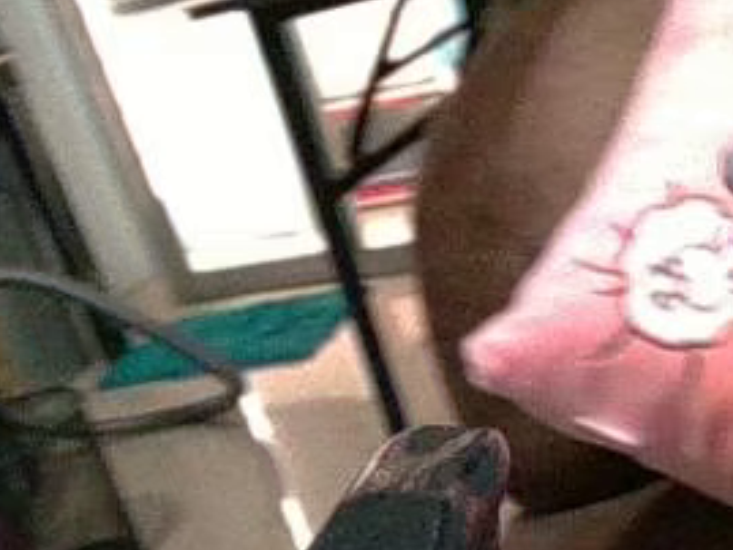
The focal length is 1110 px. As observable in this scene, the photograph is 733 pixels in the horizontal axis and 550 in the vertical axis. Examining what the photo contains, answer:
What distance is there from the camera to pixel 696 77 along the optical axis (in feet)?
2.017

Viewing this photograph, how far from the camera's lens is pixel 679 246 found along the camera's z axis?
1.722 feet

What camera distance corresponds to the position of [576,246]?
1.795ft

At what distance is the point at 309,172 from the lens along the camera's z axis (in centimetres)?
125.4

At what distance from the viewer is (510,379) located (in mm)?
538

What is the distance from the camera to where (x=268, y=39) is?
1201 mm

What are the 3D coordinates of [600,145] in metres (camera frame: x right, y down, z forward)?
(0.144, -0.080, 0.676)

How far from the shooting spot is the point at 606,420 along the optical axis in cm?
52.6

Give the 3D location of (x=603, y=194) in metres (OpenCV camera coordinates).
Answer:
(0.123, -0.042, 0.568)

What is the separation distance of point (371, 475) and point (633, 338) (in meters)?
0.442

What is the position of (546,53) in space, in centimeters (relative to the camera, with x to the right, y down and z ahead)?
(12.0, -14.7, 73.9)

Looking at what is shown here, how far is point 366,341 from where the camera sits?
132.2cm

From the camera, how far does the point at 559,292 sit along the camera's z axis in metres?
0.533

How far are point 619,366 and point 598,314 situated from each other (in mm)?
27
